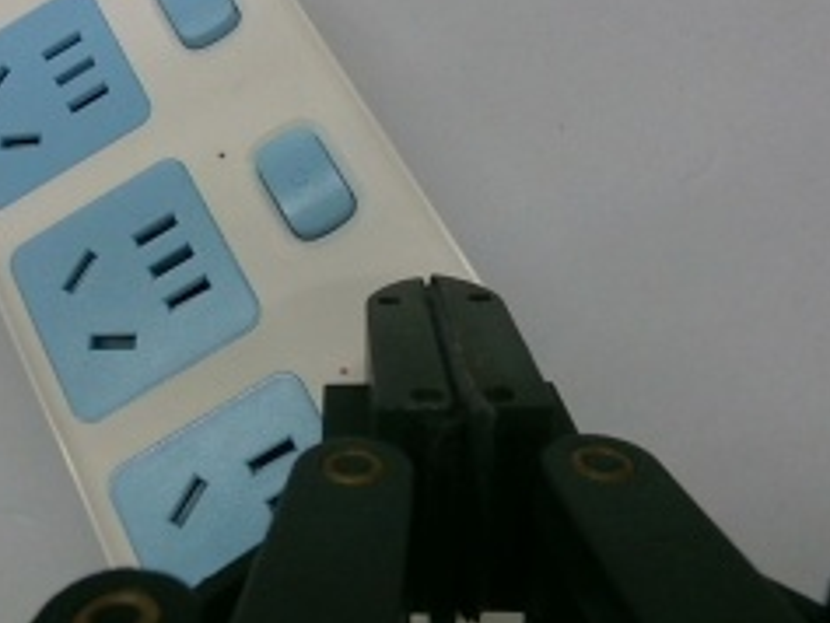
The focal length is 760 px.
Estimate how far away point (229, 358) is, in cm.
11.8
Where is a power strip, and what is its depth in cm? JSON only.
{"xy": [152, 239], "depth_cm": 12.5}
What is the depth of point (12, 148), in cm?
13.5
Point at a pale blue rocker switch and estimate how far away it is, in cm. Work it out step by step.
Position in the image: (302, 183)
Edges: (276, 200), (336, 165)
Apparent size = √((336 − 276)² + (200 − 165)²) = 69 px
True size ≈ 1.1 cm
Depth = focal length × true size / apparent size = 760 × 1.1 / 69 = 12.1 cm
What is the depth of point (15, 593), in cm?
14.4
